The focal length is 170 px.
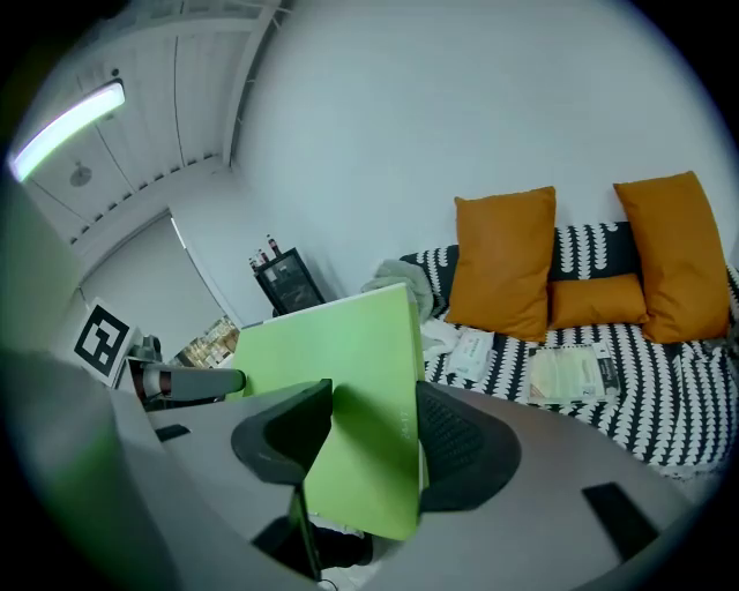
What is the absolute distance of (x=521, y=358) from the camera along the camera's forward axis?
1.433ft

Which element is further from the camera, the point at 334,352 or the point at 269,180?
the point at 269,180

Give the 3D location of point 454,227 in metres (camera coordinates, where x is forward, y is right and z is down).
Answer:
(0.753, 0.388, -0.335)

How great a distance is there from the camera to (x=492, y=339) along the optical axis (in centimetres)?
51.4

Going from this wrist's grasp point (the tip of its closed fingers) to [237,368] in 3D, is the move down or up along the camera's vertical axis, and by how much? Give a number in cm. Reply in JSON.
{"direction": "down", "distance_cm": 1.9}

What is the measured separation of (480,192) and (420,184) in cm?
28.0

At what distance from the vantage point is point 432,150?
1.969 ft

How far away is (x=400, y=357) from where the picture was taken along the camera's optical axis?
0.100m

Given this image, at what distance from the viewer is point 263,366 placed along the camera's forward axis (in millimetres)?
138

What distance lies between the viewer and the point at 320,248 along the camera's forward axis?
1620mm

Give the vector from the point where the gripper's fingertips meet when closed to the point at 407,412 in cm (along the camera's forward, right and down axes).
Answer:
(-1.8, 2.7, 1.3)

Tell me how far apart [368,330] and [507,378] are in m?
0.544

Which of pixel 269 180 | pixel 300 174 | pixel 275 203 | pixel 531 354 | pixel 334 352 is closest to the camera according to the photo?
pixel 334 352

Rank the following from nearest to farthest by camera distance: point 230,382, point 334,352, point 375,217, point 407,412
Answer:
point 407,412 → point 334,352 → point 230,382 → point 375,217

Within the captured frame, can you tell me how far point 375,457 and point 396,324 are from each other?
0.083 meters

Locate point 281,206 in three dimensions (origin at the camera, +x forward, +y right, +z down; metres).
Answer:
(1.638, -0.998, -1.003)

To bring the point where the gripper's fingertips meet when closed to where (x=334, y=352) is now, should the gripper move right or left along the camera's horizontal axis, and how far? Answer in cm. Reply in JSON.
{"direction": "left", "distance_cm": 2.0}

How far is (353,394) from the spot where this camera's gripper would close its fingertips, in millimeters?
11

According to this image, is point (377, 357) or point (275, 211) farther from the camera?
point (275, 211)

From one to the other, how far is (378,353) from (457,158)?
0.835 meters

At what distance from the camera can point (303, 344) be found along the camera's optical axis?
129 mm

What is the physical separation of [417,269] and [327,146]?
0.975m

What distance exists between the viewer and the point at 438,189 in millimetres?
697

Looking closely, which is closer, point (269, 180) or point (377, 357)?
point (377, 357)

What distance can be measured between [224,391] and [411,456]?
18.9 centimetres

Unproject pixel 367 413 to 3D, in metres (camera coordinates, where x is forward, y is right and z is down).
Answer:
(0.095, -0.003, 0.071)

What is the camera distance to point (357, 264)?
1.398 m
